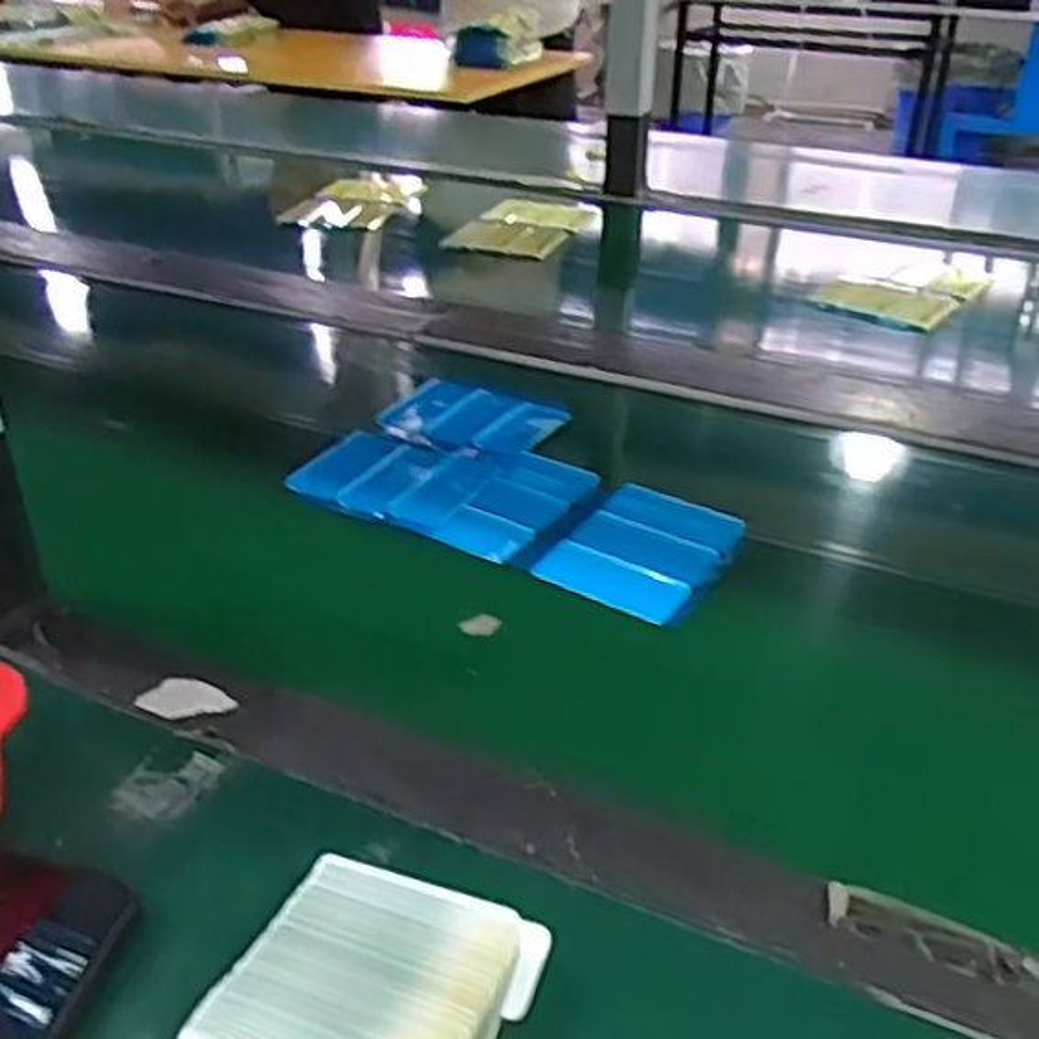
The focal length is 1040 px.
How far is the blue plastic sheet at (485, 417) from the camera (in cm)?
74.6
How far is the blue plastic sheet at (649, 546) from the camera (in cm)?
61.1
